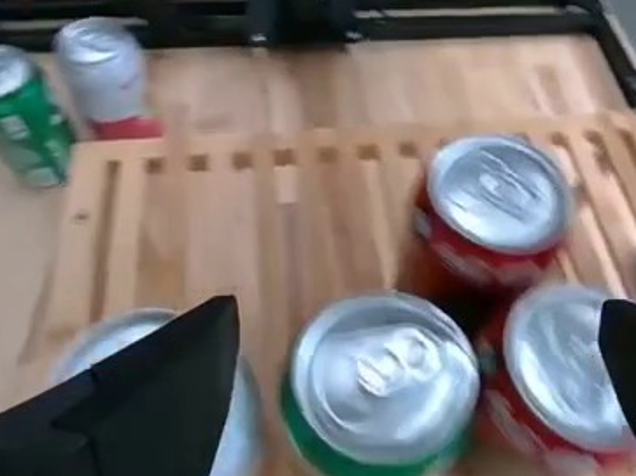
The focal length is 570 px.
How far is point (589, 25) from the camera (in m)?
0.712
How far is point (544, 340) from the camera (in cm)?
18.9
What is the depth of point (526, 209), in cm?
21.6
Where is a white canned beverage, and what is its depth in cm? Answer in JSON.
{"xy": [98, 49], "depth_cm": 46.3}
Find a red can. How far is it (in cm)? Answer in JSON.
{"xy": [551, 413], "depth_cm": 17.7}
